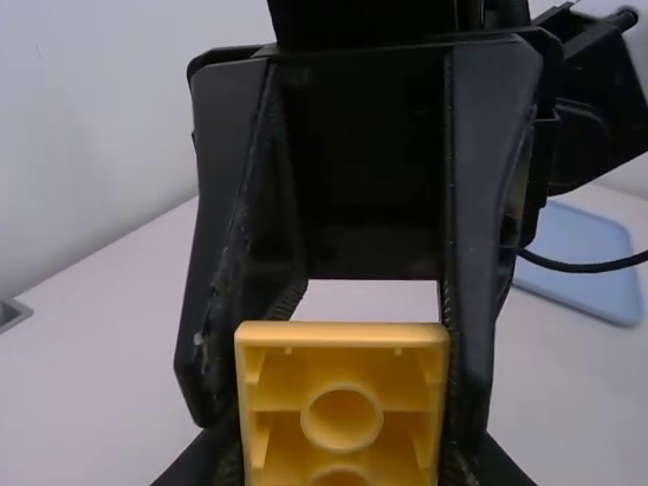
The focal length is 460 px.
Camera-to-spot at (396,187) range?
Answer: 0.126m
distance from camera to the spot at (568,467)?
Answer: 0.352m
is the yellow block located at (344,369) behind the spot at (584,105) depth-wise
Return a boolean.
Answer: false
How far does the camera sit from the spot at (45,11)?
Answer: 0.383m
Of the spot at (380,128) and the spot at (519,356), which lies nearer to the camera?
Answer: the spot at (380,128)
